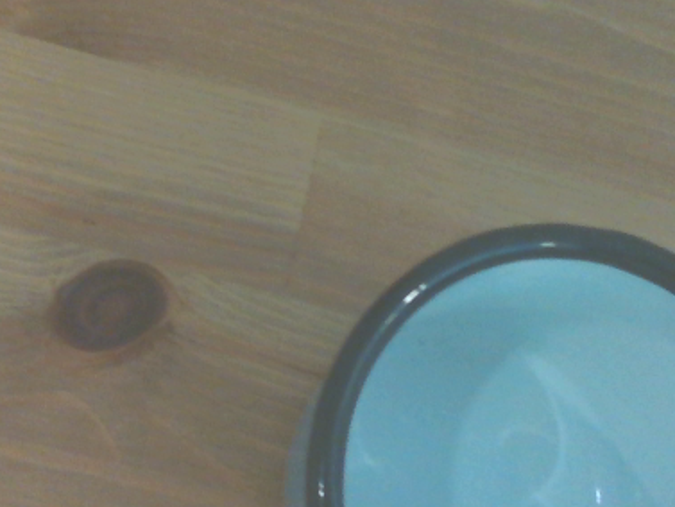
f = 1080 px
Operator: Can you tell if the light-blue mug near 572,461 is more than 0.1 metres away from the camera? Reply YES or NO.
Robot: YES
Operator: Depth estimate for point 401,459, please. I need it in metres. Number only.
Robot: 0.258
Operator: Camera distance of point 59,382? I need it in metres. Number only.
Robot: 0.253
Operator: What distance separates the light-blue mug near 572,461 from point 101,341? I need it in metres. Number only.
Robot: 0.115
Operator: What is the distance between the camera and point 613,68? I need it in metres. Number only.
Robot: 0.292
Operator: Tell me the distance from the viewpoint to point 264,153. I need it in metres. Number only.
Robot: 0.272
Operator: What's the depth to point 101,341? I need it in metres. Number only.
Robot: 0.256
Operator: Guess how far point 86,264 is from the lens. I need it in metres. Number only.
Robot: 0.259
